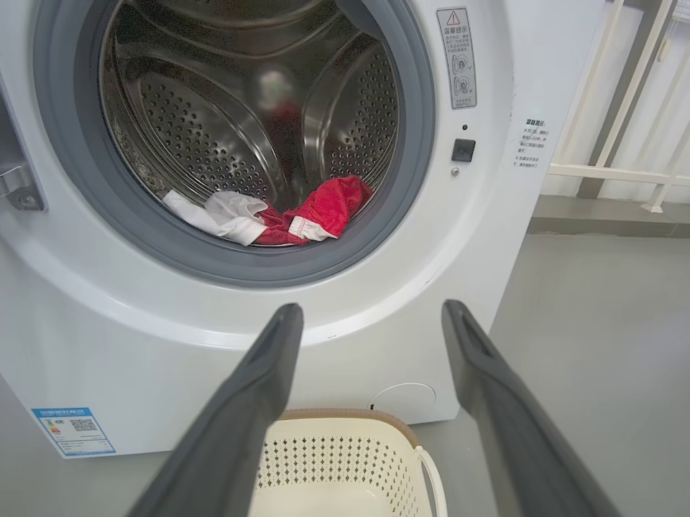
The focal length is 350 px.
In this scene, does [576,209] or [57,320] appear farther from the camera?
[576,209]

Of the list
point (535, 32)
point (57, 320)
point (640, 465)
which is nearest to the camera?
point (535, 32)

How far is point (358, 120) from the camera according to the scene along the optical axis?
0.679 meters

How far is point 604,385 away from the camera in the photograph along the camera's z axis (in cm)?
68.6

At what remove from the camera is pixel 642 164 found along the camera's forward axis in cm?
139.9

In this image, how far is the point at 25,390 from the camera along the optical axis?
43.0 centimetres

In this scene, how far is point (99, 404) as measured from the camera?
1.491 feet

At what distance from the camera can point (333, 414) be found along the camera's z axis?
17.87 inches

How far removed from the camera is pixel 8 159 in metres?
0.317

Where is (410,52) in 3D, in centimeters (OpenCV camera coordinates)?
(5.7, -17.9, 30.6)

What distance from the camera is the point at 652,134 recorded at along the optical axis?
52.00 inches

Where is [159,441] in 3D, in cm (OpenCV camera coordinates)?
(-26.4, 26.3, 50.7)

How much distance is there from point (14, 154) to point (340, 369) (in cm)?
39.5

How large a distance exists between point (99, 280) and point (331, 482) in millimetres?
403

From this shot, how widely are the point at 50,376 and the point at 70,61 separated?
1.128ft

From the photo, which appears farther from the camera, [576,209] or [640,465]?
[576,209]

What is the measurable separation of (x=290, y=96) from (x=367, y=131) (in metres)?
0.153

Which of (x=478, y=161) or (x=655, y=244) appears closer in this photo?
(x=478, y=161)

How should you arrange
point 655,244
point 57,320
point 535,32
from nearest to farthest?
1. point 535,32
2. point 57,320
3. point 655,244

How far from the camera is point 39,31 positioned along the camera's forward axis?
27.9cm

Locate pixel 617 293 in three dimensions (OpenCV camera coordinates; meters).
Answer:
(0.856, 0.108, 0.996)

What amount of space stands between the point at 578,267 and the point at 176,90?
124.9 cm

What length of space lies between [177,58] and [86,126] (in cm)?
35.9
